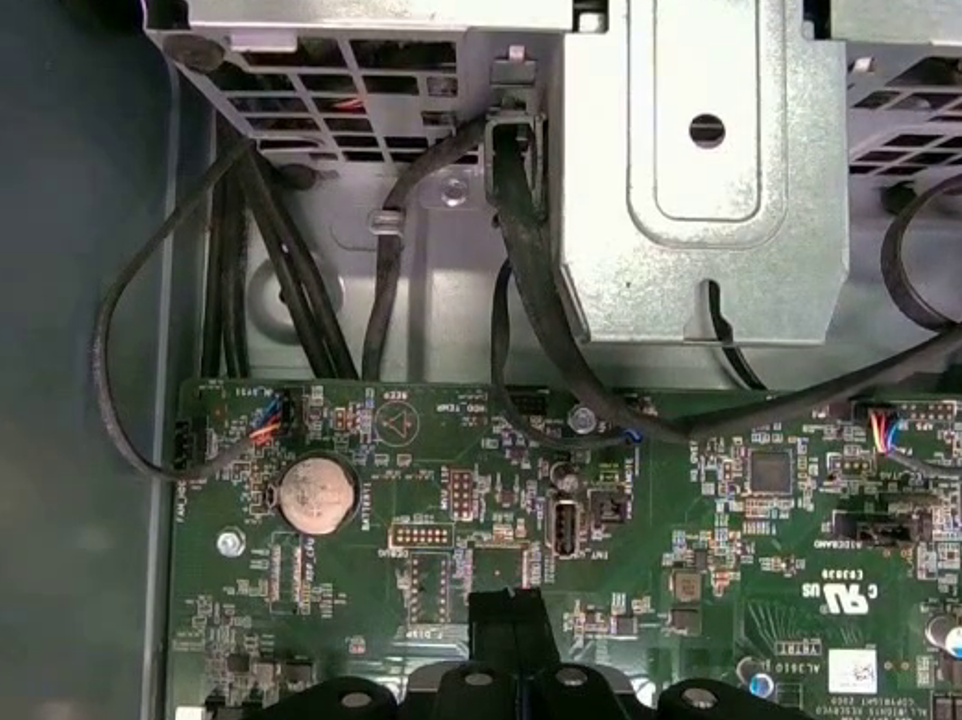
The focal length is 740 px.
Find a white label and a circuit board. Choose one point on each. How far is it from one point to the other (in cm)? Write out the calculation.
White label: at (850, 667), depth ≈ 19.6 cm
Circuit board: at (780, 562), depth ≈ 19.8 cm
Gap across the image ≈ 3.3 cm
Depth gap = 19.8 - 19.6 = 0.2 cm
Straight-line distance = √(gap across the image² + depth gap²) = √(3.3² + 0.2²) = 3.3 cm
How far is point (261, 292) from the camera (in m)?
0.22
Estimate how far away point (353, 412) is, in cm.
20.1
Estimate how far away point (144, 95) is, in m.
0.18
